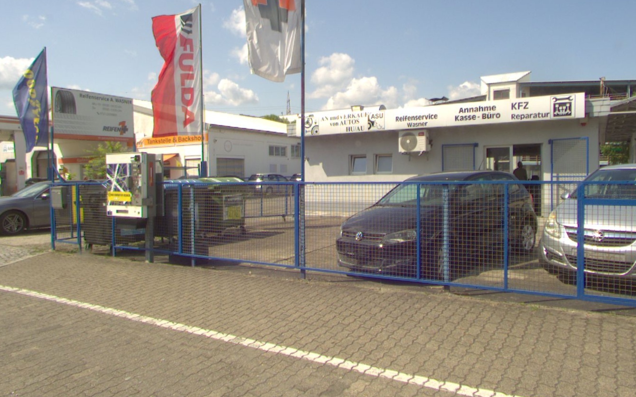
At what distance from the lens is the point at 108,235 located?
8.68m

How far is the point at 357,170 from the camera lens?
16473mm

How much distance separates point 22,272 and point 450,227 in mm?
6470

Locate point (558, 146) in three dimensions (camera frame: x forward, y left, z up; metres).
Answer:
(12.96, -6.70, 1.41)

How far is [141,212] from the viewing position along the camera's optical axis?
7.56 metres

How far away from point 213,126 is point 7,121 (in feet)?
38.3

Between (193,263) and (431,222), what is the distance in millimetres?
3929

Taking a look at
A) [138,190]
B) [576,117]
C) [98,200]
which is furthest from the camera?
[576,117]

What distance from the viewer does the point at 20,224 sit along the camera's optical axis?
12415mm

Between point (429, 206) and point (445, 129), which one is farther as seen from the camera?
point (445, 129)

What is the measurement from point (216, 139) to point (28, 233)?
18.5 meters

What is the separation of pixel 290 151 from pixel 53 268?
1208 inches

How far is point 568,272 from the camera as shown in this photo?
5.62 m

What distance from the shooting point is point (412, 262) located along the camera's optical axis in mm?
5808

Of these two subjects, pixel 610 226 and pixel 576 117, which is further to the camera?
pixel 576 117

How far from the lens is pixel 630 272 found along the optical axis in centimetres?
499

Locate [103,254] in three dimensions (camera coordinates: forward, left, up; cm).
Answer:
(935, 428, -107)

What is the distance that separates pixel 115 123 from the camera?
10626 mm

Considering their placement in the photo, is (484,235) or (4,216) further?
(4,216)

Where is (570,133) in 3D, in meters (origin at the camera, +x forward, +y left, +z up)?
(12.82, -6.94, 1.71)

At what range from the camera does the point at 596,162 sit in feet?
41.0

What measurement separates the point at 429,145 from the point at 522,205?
390 inches

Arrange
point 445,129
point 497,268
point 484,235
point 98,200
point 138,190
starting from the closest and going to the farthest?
point 484,235
point 497,268
point 138,190
point 98,200
point 445,129
